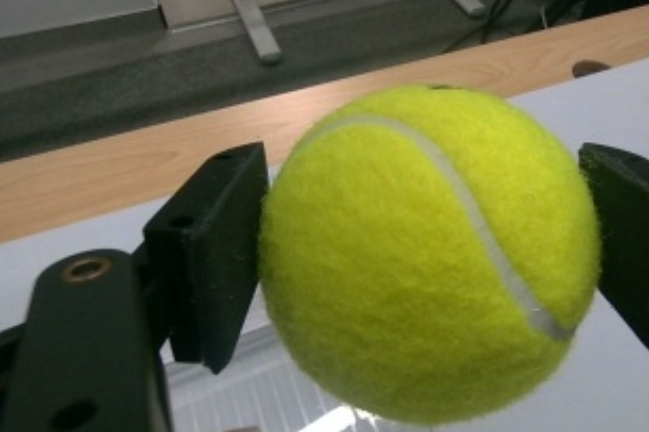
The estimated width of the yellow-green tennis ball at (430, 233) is 2.6 in.
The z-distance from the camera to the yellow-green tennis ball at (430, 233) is 3.0 in.
